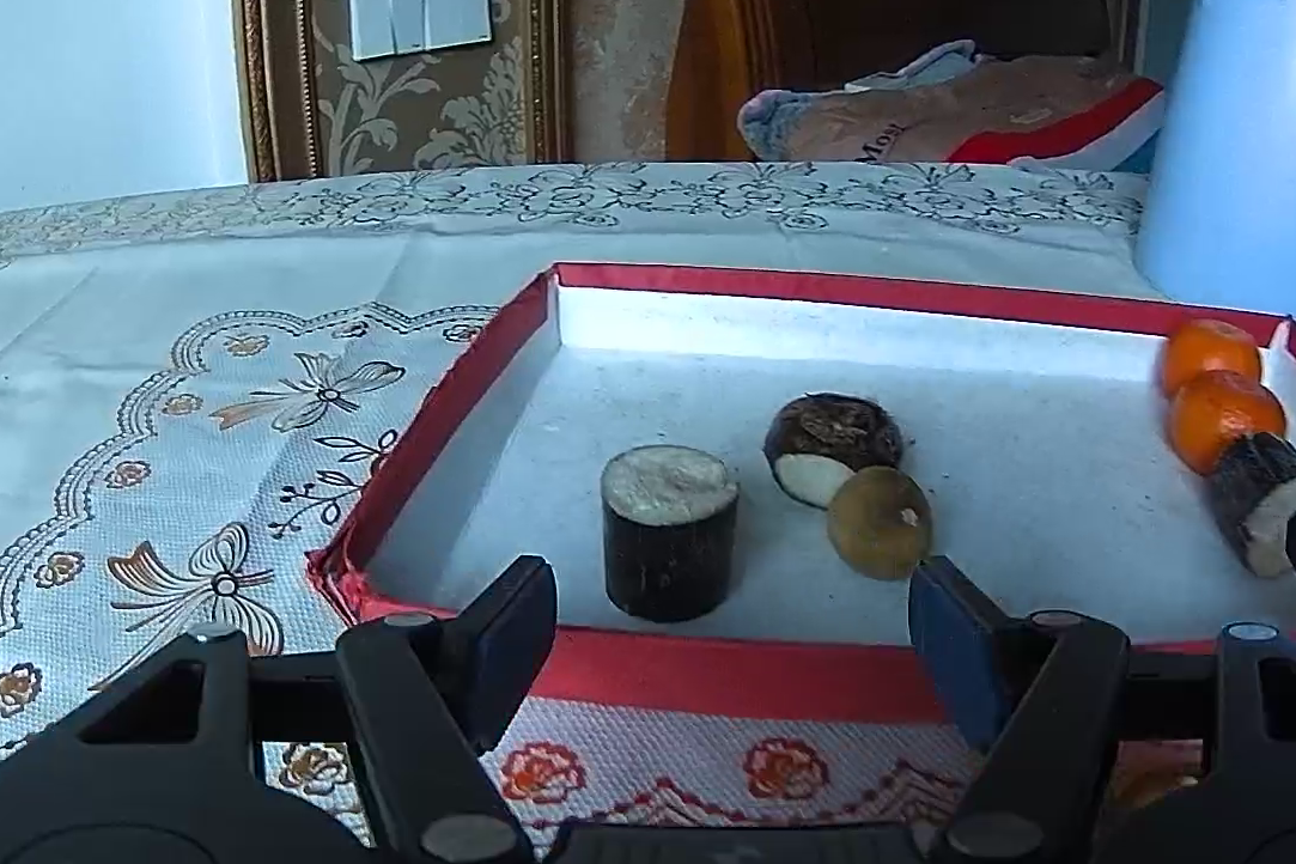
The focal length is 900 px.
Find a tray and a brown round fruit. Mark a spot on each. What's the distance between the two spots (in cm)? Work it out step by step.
Tray: at (1026, 402), depth ~ 32.6 cm
Brown round fruit: at (878, 511), depth ~ 23.1 cm
Offset in the image plane ~ 7.6 cm
Depth offset = 32.6 - 23.1 = 9.5 cm
Distance = sqrt(offset in the image plane**2 + depth offset**2) = sqrt(7.6**2 + 9.5**2) = 12.2 cm
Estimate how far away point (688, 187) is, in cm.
57.8
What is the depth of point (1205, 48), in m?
0.402
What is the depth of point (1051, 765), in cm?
6.9
